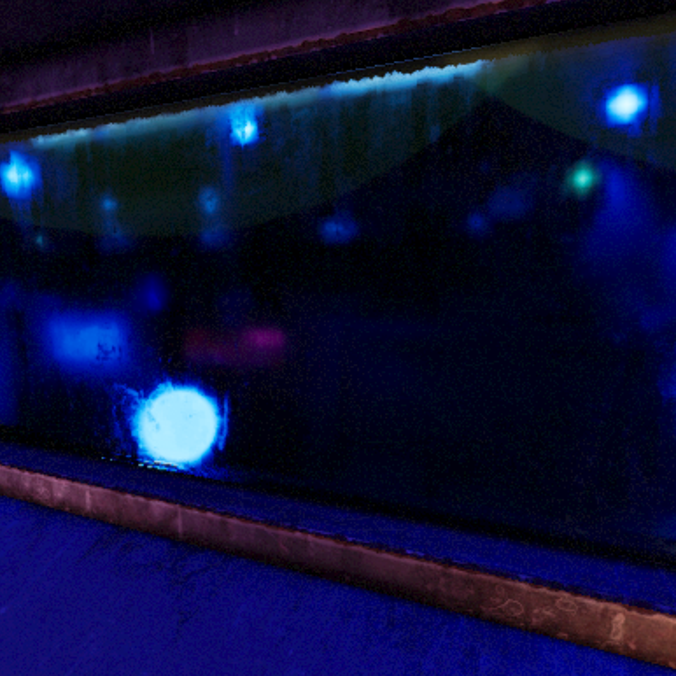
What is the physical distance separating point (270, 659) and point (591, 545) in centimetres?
77

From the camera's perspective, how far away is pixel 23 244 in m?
1.90

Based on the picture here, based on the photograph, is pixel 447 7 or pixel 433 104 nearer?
pixel 447 7

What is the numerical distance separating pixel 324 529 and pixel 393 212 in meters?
0.81

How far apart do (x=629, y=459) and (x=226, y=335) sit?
1.06 metres

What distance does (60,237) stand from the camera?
6.01 feet

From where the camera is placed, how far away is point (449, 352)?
140cm

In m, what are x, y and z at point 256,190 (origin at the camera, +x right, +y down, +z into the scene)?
(-0.23, -0.41, 1.53)

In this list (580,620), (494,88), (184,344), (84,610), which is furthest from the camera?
(184,344)

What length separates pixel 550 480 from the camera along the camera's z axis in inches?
53.4

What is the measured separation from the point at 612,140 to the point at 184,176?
109cm

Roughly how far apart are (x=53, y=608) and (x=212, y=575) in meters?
0.42

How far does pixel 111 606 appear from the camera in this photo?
4.55ft

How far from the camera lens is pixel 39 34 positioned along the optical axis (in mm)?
1426

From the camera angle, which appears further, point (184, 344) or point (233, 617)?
point (184, 344)

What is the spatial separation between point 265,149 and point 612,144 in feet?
2.69

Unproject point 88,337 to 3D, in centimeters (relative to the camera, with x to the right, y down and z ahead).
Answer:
(-86, 0, 185)

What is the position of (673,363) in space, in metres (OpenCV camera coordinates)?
(0.69, 0.05, 1.23)

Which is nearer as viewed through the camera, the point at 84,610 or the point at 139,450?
the point at 84,610

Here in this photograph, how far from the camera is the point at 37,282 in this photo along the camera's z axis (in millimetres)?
1903

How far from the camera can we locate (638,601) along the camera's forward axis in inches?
45.7

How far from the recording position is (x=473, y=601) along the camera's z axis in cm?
128

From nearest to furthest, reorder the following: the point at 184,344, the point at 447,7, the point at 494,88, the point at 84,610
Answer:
1. the point at 447,7
2. the point at 494,88
3. the point at 84,610
4. the point at 184,344
